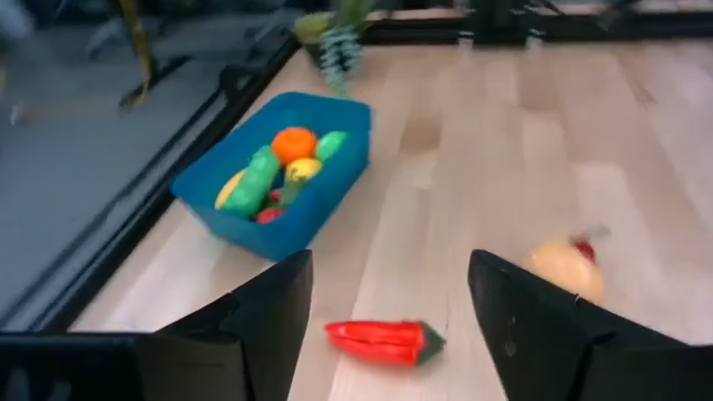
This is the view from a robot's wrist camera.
closer to camera (the surface at (x=251, y=43) vs the surface at (x=389, y=99)): surface at (x=389, y=99)
farther target (the surface at (x=20, y=206), the surface at (x=35, y=59)): surface at (x=35, y=59)
3D dist the surface at (x=389, y=99) to the surface at (x=585, y=204) (feet): 1
the surface at (x=223, y=54) depth value (feet): 10
farther object (the surface at (x=585, y=204) | the surface at (x=399, y=143)): surface at (x=399, y=143)
